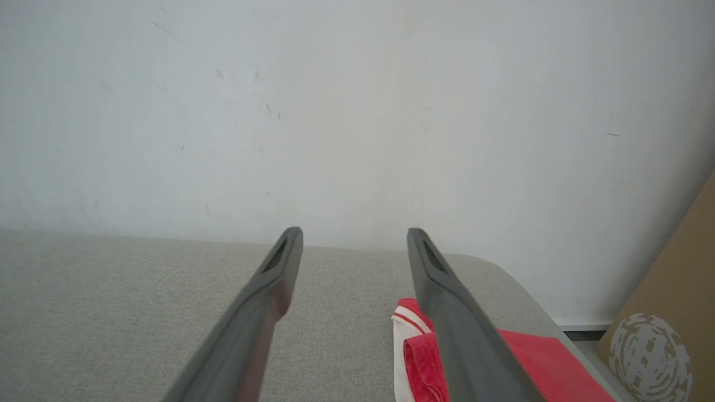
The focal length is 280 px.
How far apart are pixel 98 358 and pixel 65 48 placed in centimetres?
51.1

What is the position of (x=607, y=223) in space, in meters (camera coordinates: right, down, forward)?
(0.587, 0.054, 0.621)

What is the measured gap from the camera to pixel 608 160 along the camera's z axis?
556 mm

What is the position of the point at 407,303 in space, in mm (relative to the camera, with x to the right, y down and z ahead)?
(58, 114, 303)

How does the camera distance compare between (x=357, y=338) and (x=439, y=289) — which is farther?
(x=357, y=338)

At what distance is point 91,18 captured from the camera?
1.370 feet

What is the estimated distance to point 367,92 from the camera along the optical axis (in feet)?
1.59

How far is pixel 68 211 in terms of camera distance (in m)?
0.56

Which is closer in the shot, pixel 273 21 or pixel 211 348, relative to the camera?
pixel 211 348

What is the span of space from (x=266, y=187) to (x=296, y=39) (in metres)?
0.27

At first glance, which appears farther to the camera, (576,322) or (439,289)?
(576,322)

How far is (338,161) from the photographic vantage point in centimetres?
53.5

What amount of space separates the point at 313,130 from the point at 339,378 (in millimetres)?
395

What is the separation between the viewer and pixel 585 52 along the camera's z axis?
47.0cm

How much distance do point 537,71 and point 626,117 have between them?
0.737 feet

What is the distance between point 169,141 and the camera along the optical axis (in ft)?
1.66

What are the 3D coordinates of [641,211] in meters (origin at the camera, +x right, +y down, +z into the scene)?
(0.665, 0.027, 0.611)

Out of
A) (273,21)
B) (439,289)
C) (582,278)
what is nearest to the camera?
(439,289)

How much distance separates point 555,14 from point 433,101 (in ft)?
0.80

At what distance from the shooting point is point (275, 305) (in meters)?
0.08

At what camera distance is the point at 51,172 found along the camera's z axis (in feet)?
1.71

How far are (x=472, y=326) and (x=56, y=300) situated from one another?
429 mm

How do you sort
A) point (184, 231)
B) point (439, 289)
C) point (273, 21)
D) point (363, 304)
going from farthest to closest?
1. point (184, 231)
2. point (273, 21)
3. point (363, 304)
4. point (439, 289)
